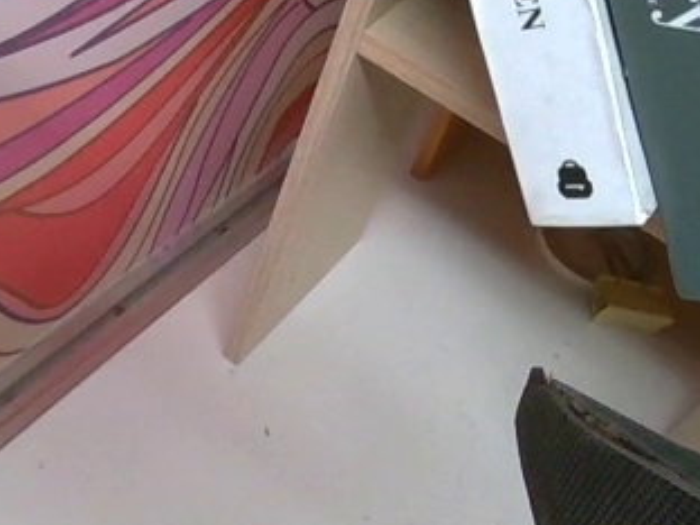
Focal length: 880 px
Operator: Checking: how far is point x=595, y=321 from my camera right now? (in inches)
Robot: Approx. 25.7 in.
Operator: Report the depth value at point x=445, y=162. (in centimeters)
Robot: Approx. 71.7 cm.
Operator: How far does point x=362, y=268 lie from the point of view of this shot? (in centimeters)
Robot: Approx. 61.8 cm.
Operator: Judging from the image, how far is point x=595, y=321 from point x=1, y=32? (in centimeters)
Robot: Approx. 45.6 cm.
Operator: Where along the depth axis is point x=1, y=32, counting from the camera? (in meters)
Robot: Approx. 0.361 m.
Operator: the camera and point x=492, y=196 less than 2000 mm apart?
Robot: Yes.
